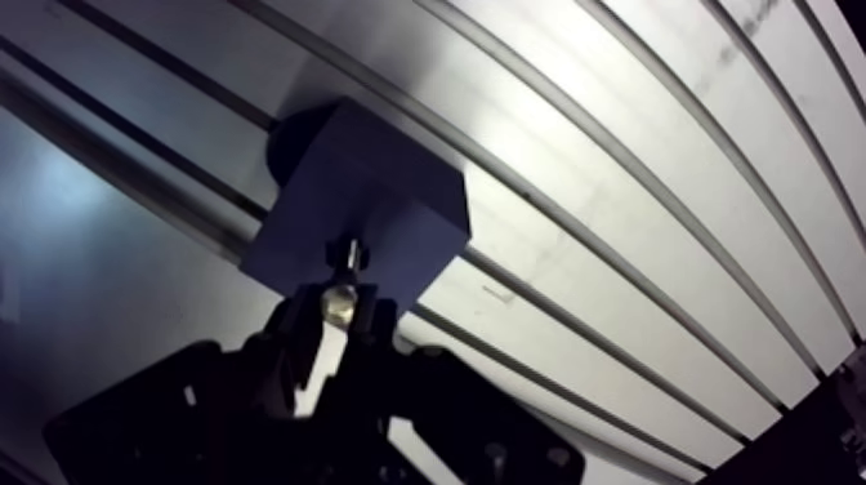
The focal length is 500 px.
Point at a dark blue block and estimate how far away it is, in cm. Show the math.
Location: (371, 187)
Edge pixels: (282, 189), (469, 233)
Size in the image = √((469 - 282)² + (233 - 189)²) = 192 px
Physical size ≈ 7.7 cm
Distance from the camera = focal length × physical size / size in the image = 500 × 7.7 / 192 = 20.1 cm
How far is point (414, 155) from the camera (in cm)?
23.0
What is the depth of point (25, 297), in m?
0.296
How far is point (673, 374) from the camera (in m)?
0.334
